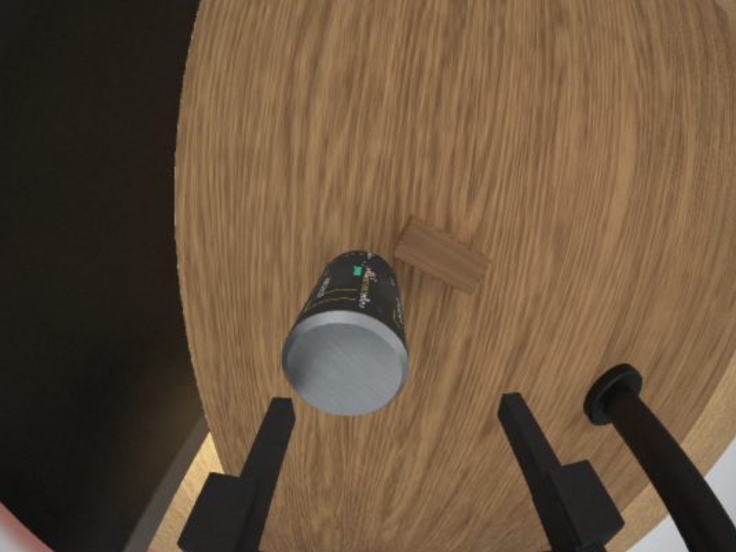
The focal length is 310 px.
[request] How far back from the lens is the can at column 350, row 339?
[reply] Somewhere near 14.1 cm.
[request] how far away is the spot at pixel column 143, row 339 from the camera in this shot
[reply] Roughly 52.6 cm from the viewpoint.
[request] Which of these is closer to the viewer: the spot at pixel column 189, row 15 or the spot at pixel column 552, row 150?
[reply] Going with the spot at pixel column 552, row 150.
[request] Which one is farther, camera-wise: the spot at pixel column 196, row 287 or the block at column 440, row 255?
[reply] That would be the spot at pixel column 196, row 287.
